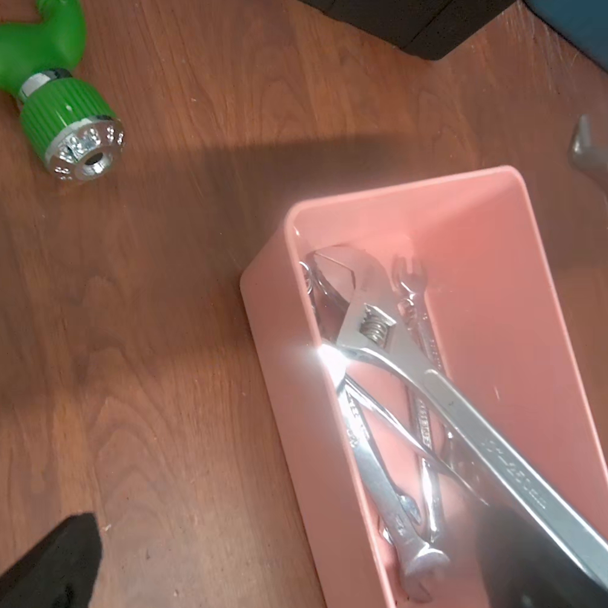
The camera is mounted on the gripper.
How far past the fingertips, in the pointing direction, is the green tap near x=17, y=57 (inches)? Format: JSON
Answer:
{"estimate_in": 5.4}
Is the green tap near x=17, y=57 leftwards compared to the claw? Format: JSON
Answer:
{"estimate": true}
